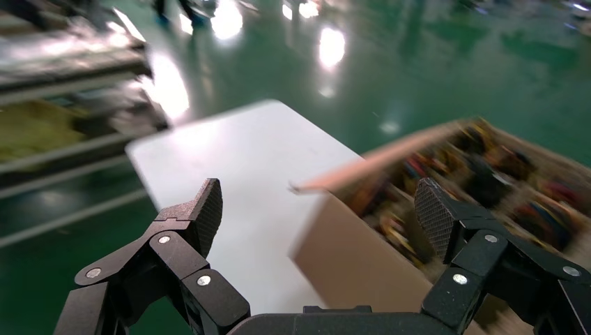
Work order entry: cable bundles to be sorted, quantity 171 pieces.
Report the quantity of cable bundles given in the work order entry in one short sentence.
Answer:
The work order lists 171 pieces.
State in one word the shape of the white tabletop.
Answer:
Rectangular
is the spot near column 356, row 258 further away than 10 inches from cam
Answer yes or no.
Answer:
Yes
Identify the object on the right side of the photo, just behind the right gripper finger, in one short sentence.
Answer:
It is an open cardboard box with divided compartments.
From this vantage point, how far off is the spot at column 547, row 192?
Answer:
18.5 inches
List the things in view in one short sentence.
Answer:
There is a black gripper, a white tabletop, an open cardboard box of colorful bundled items, a shelf or rack, and a shiny green floor.
